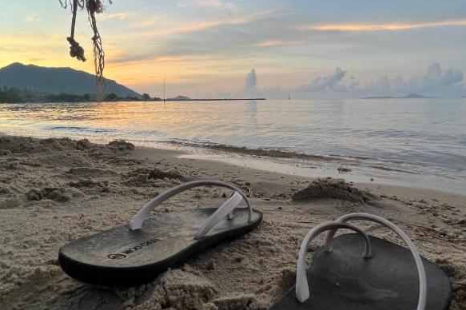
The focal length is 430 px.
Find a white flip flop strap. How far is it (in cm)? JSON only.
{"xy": [415, 257], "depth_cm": 28.2}
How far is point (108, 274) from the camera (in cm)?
32.3
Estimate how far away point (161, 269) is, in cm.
34.3
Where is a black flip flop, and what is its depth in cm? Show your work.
Pixel: (157, 239)
Edges: (65, 272), (249, 206)
Size in the image = sqrt((249 - 65)**2 + (272 - 206)**2) = 195 px
True size ~ 17.2 cm
Depth = focal length * true size / size in the image = 430 * 17.2 / 195 = 37.9 cm
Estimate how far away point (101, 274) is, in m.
0.323
